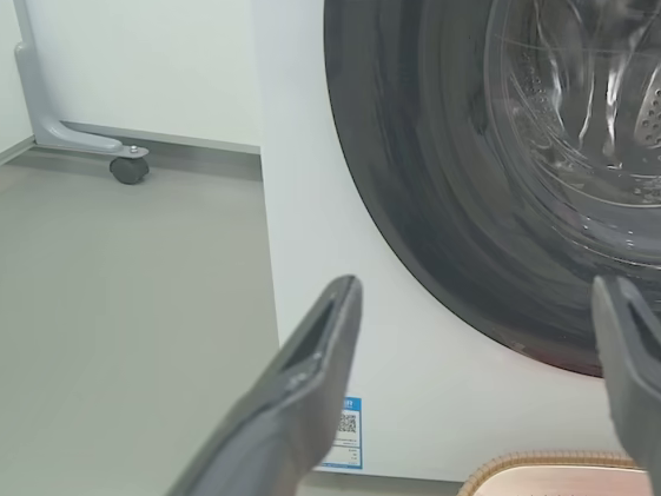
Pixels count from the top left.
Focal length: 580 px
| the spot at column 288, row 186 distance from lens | 0.452 m |
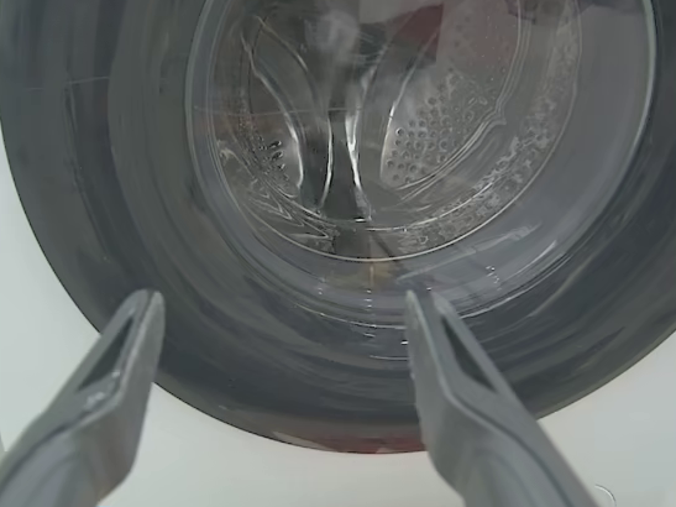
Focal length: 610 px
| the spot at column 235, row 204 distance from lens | 0.389 m |
